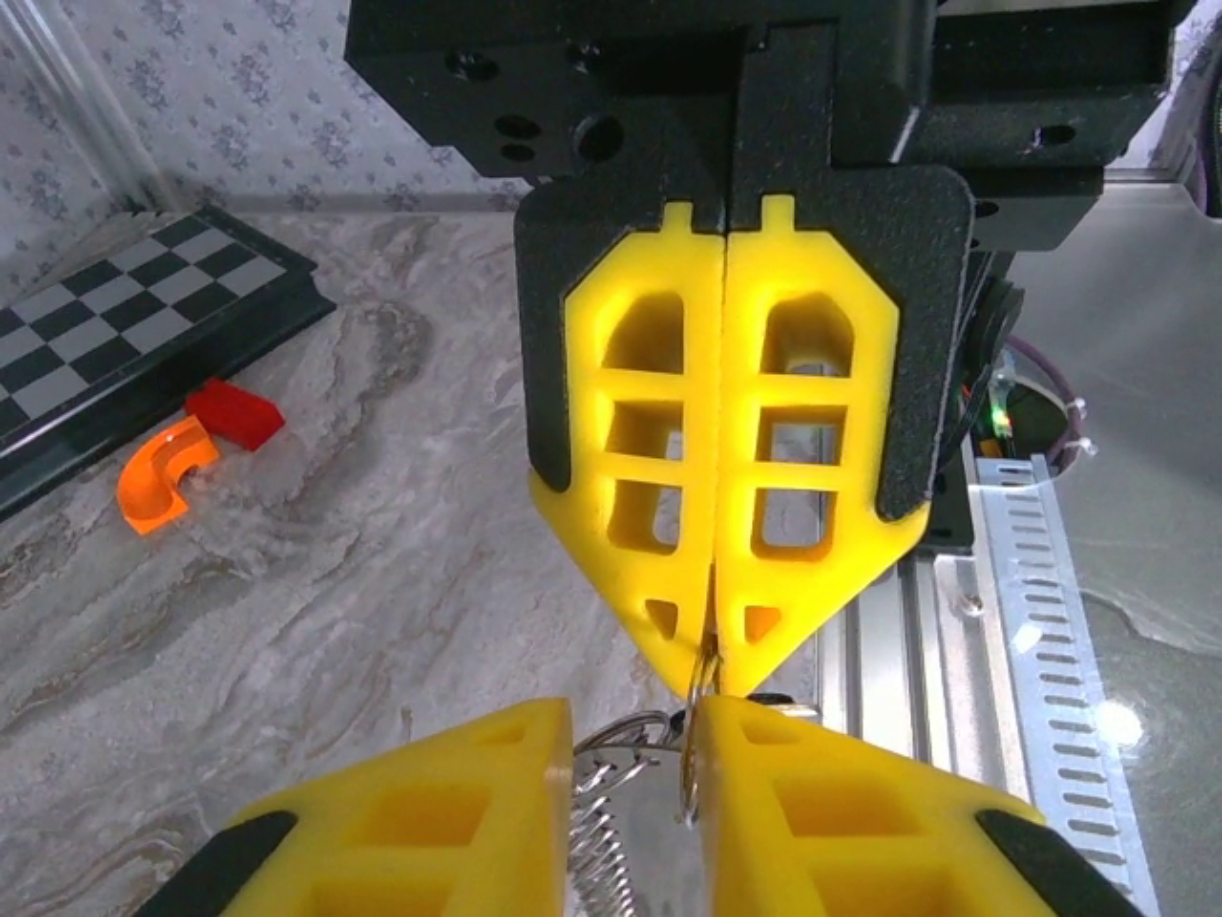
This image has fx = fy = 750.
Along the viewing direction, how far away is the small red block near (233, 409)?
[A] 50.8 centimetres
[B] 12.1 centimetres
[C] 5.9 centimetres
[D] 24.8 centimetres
A
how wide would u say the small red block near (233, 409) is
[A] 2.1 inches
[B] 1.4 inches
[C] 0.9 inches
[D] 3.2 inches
B
